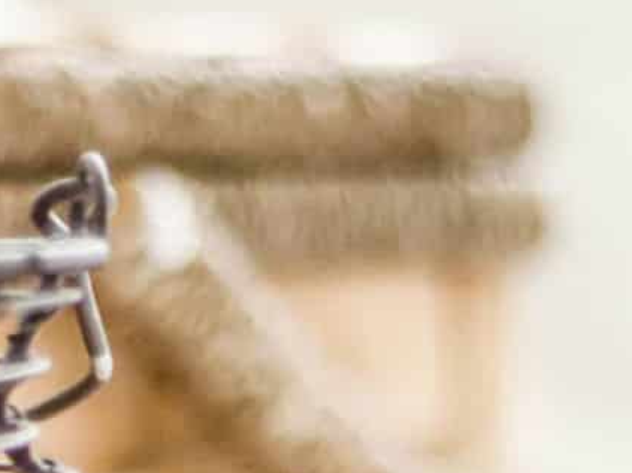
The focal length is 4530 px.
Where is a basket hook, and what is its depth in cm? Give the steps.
Location: (75, 223)
Edge pixels: (76, 406), (88, 149)
Span in pixels = sqrt((88 - 76)^2 + (406 - 149)^2) = 257 px
Real span: about 3.8 cm
Depth = focal length * real span / span in pixels = 4530 * 3.8 / 257 = 67.0 cm
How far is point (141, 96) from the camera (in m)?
1.013
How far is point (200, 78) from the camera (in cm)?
103.0
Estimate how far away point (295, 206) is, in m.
1.079
